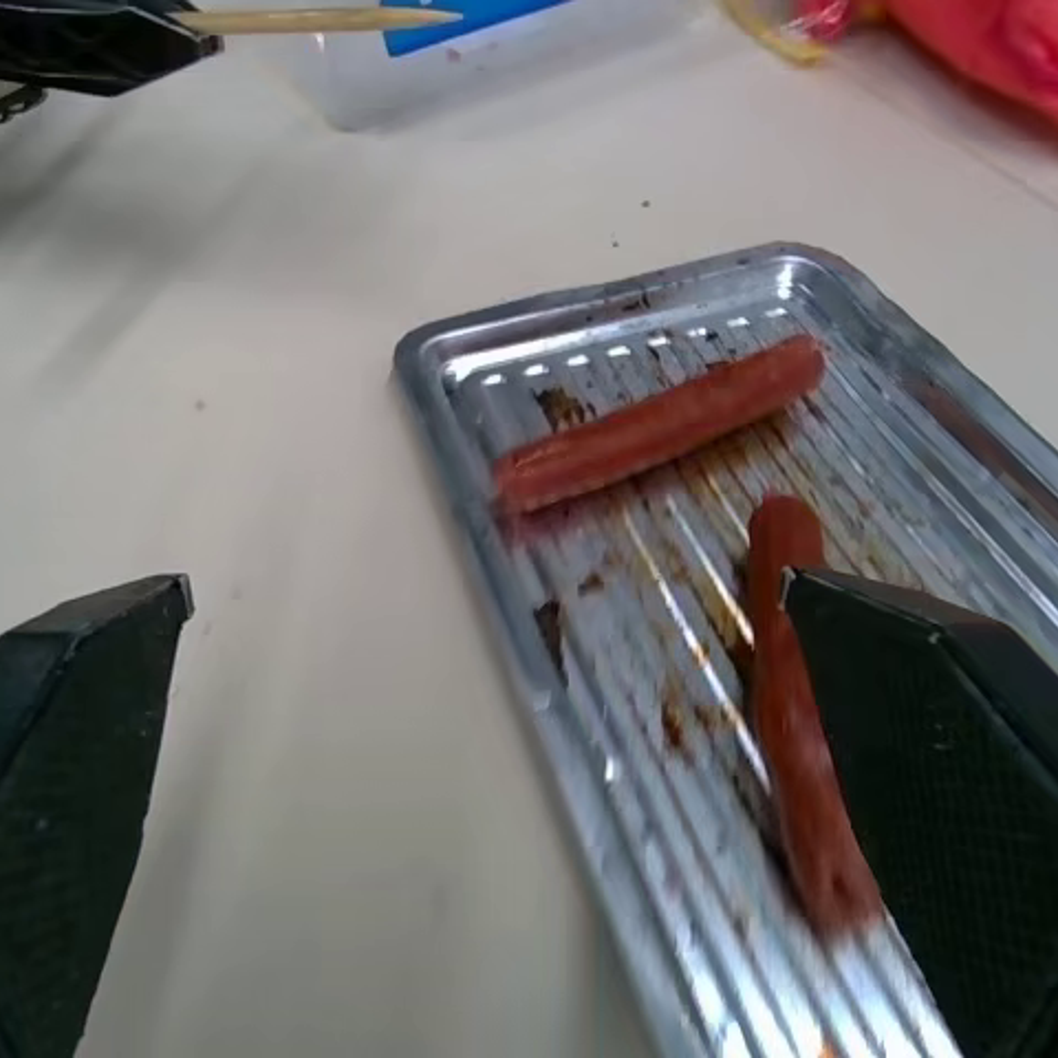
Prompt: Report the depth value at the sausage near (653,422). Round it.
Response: In camera coordinates, the sausage near (653,422) has a depth of 8 inches.

